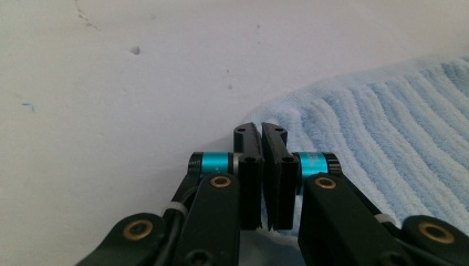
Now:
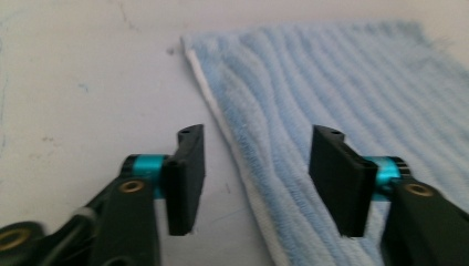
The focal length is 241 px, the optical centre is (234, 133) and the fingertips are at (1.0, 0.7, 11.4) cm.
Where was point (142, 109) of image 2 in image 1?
[101, 126]
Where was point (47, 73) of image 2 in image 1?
out of view
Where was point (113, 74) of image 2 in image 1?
[66, 86]
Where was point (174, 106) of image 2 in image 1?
[140, 119]
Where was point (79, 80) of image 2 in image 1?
[23, 97]
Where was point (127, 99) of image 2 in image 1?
[83, 115]
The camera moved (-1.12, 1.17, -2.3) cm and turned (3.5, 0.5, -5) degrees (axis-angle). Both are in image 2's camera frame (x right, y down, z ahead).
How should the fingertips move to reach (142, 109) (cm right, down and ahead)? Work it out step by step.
Match in image 1: (101, 126)
Lens distortion: small
Corrected for the turn = (101, 126) rotated by (-3.5, -0.5, 5) degrees = (99, 129)
Shift in x = 99 - 142 = -43 px
Pixels from centre = 99 - 234 = -135 px
Depth = (focal length * move right - pixels from centre * move ahead) / shift = (241 * (-1.12) - (-135) * (-2.3)) / (-43) = (-269.92 - 310.5) / (-43) = -580.42 / (-43) = 13.5 cm
Right of the camera = (x - centre x) * depth / focal length = (142 - 234) * 13.5 / 241 = -5.2 cm
Down from the camera = (y - centre y) * depth / focal length = (109 - 133) * 13.5 / 241 = -1.3 cm
Offset = (right, down, depth) - fingertips = (-5.2, -1.3, 13.5) - (1.0, 0.7, 11.4) = (-6.2, -2.0, 2.1) cm
Between the fingers? no
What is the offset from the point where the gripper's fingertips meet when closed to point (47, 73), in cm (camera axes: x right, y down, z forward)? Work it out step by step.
Match in image 1: out of view, so can't triangulate
Estimated depth ≈ 13.5 cm
Right of the camera = (x - centre x) * depth / focal length = (47 - 234) * 13.5 / 241 = -10.5 cm
Down from the camera = (y - centre y) * depth / focal length = (73 - 133) * 13.5 / 241 = -3.4 cm
Offset = (right, down, depth) - fingertips = (-10.5, -3.4, 13.5) - (1.0, 0.7, 11.4) = (-11.5, -4.1, 2.1) cm
Between the fingers? no
